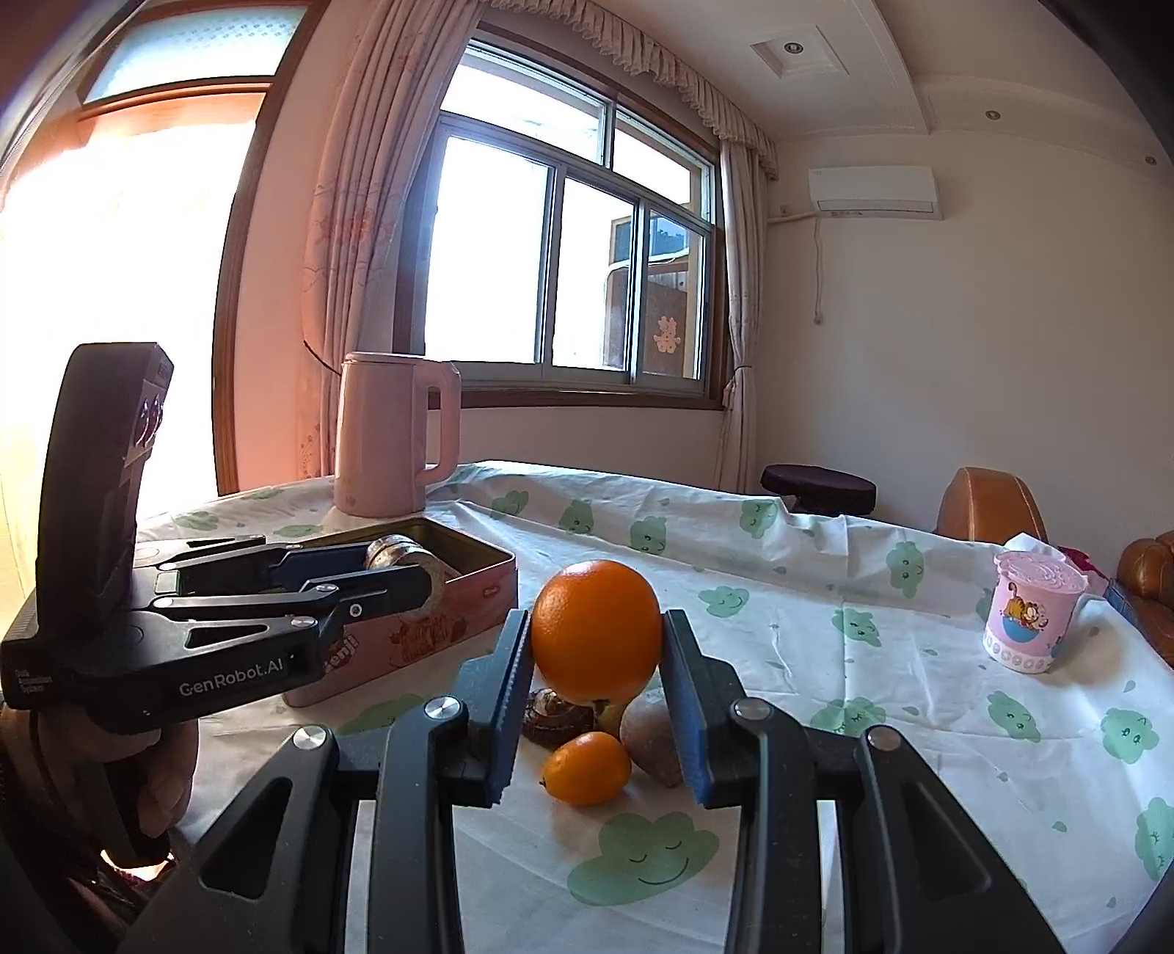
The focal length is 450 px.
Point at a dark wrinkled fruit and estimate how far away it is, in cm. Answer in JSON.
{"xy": [552, 720], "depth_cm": 20.9}
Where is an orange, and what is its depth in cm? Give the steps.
Pixel: (596, 614)
Edges: (591, 561), (600, 699)
Apparent size = √((600 − 591)² + (699 − 561)²) = 138 px
Physical size ≈ 3.6 cm
Depth = focal length × physical size ÷ apparent size = 450 × 3.6 ÷ 138 = 11.7 cm
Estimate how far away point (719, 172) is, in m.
2.043
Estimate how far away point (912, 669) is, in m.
0.266
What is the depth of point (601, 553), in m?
0.481
